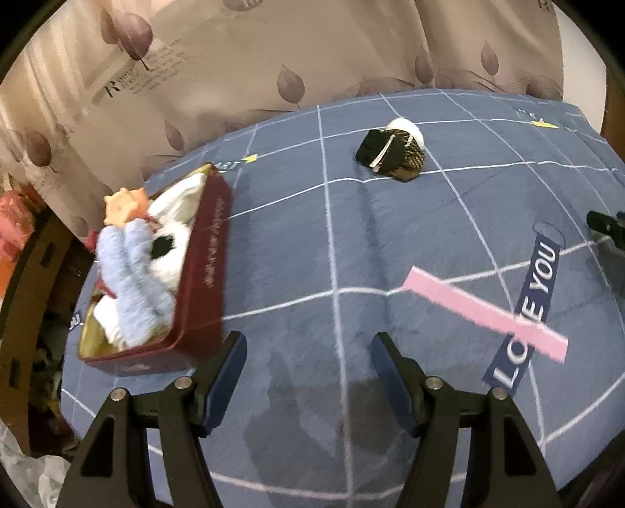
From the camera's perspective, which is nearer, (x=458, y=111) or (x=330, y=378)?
(x=330, y=378)

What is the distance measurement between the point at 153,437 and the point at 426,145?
1.333ft

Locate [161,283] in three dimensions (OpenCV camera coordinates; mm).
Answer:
(-124, 12, 176)

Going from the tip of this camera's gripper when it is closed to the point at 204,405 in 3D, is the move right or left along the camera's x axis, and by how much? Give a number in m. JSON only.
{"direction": "left", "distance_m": 0.034}

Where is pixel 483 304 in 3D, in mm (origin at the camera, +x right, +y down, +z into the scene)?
(113, 23, 124)

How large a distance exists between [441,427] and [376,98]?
47.3 centimetres

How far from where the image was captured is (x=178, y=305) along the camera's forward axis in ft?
0.454

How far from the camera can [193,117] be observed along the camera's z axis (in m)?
0.391

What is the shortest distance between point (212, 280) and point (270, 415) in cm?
11.4

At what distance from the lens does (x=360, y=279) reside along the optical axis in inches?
6.37

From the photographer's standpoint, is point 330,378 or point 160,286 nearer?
point 330,378

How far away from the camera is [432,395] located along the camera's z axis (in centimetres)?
6.5

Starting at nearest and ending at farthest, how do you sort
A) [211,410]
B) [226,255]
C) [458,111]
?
[211,410]
[226,255]
[458,111]

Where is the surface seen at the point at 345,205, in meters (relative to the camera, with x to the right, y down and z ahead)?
(0.033, -0.057, 0.207)

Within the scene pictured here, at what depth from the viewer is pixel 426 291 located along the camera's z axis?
142 millimetres

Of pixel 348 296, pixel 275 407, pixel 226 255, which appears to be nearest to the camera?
pixel 275 407

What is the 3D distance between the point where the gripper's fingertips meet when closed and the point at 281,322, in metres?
0.034

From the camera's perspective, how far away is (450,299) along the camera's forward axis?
134 mm

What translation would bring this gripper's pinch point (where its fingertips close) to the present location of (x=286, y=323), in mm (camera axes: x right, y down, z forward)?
(-14, 2, 27)

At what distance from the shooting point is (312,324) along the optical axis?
152 mm

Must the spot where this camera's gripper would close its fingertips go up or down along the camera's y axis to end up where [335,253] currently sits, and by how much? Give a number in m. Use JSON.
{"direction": "up", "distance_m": 0.047}

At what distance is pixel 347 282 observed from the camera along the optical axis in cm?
16.3

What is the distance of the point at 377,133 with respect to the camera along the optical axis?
0.723ft

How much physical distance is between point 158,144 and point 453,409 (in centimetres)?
64.8

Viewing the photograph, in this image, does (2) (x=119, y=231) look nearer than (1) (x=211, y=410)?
No

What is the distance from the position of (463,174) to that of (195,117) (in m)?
0.497

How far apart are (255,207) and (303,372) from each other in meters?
0.182
